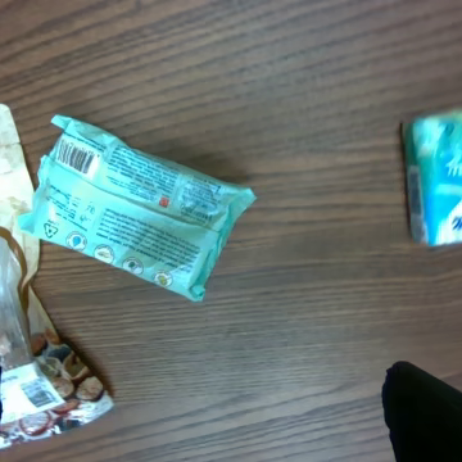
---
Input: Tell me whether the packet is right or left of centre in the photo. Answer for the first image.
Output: left
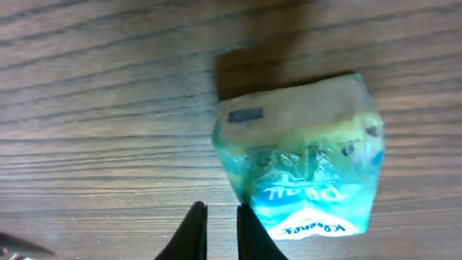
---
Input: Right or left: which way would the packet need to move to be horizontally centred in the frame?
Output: left
